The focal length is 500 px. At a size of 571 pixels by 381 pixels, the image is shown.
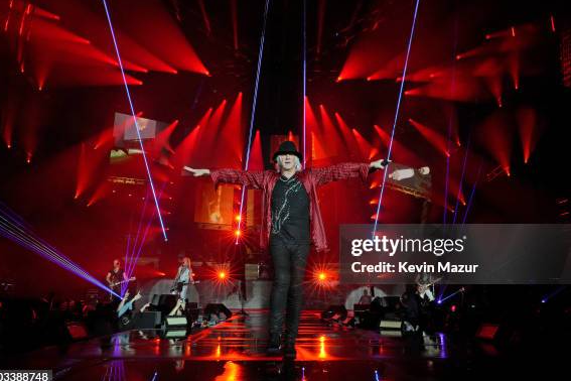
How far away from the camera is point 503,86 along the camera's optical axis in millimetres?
12726

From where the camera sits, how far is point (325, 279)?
22140 mm

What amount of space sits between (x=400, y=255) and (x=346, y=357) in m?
16.4

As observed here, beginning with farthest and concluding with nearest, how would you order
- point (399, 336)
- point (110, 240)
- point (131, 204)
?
point (131, 204) → point (110, 240) → point (399, 336)

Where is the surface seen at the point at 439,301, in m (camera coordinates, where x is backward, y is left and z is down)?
(-12.74, -3.91, 2.82)

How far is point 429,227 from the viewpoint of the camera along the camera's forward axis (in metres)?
18.5

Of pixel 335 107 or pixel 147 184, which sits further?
pixel 147 184

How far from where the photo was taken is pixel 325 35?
50.9ft

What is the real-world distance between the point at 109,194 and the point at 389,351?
790 inches

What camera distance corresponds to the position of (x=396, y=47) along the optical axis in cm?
1593

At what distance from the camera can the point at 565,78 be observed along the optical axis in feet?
33.6

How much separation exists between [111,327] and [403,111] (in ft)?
46.2

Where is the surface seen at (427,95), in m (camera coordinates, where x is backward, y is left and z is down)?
(-17.15, -4.87, -3.27)

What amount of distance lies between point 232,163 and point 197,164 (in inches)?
71.5

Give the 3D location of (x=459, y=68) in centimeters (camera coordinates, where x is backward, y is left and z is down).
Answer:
(-1450, -505, -355)

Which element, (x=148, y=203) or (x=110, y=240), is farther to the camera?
(x=148, y=203)

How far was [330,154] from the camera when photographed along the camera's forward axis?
25178 mm

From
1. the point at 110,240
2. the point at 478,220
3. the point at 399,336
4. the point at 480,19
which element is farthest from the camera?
the point at 110,240

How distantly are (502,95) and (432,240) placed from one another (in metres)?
6.14

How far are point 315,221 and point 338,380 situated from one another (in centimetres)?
177

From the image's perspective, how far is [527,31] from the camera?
11567mm

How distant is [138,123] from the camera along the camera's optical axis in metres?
27.0

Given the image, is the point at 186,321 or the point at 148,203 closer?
the point at 186,321
